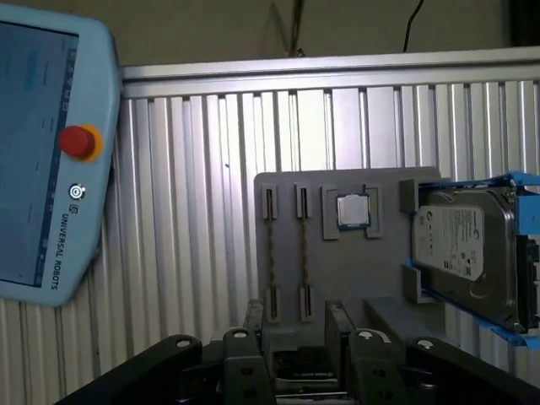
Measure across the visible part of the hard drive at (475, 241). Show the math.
Real span: about 10.4 cm
Edge pixels: (474, 314), (476, 182)
Span in pixels = sqrt((476 - 474)^2 + (314 - 182)^2) = 132 px
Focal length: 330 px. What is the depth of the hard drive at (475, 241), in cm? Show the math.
Depth = focal length * real span / span in pixels = 330 * 10.4 / 132 = 26.0 cm
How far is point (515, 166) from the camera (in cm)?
37.5
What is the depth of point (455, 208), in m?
0.281
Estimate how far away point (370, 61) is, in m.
0.370
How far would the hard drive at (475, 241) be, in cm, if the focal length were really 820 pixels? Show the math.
Depth = focal length * real span / span in pixels = 820 * 10.4 / 132 = 64.6 cm
